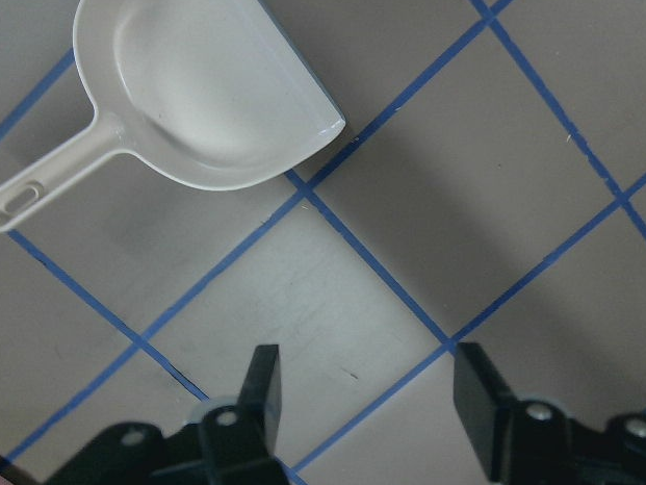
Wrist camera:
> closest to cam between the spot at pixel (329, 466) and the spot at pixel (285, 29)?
spot at pixel (285, 29)
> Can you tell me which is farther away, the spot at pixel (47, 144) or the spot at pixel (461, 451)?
spot at pixel (461, 451)
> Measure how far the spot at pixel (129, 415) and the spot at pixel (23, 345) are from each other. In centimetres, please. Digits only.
13.3
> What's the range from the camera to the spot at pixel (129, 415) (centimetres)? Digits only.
53.9
